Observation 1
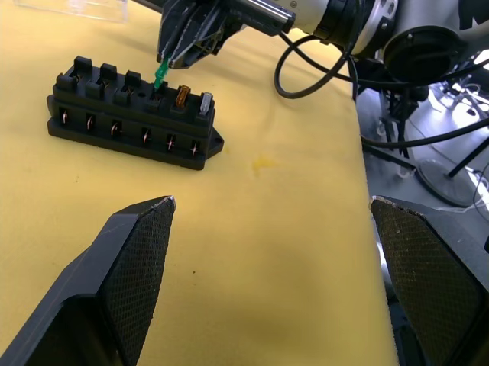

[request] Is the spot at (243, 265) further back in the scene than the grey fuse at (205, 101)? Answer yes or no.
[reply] no
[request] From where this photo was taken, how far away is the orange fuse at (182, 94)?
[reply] 18.6cm
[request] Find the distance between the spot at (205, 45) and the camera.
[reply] 19.8cm
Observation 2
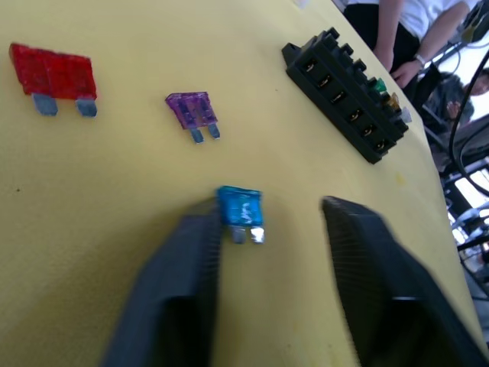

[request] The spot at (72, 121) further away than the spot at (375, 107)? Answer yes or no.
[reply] no
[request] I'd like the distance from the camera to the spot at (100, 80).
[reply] 9.6cm
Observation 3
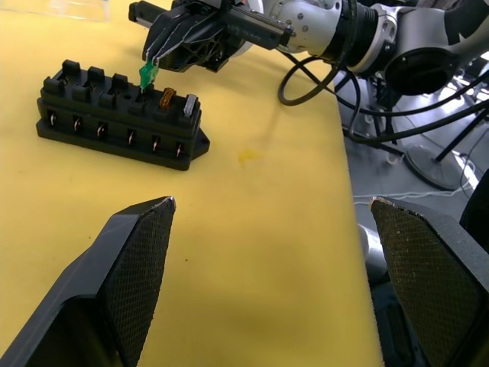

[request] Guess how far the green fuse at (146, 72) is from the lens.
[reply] 17.5cm
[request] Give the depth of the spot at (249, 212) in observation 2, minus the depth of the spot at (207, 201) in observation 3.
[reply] -8.8cm
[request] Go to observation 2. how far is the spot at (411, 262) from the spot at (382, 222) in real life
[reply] 1.3cm
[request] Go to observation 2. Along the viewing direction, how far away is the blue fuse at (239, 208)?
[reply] 10.3cm
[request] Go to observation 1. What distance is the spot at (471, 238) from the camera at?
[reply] 6.9cm
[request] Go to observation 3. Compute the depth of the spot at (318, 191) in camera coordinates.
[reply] 22.8cm
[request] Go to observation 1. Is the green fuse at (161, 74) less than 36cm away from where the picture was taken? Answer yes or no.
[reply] yes
